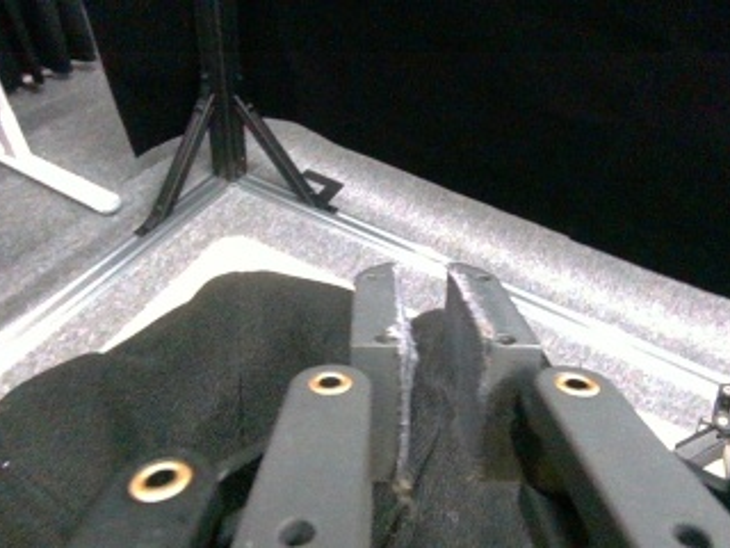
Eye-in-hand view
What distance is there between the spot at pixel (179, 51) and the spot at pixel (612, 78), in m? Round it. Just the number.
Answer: 1.02
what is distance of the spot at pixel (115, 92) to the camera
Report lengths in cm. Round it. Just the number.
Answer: 128
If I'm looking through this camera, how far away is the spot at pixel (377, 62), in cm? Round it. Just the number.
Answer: 124
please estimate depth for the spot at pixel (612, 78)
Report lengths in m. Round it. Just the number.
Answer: 1.04
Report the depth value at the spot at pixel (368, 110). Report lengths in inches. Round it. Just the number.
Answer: 53
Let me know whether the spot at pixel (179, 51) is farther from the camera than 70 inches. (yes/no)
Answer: No.
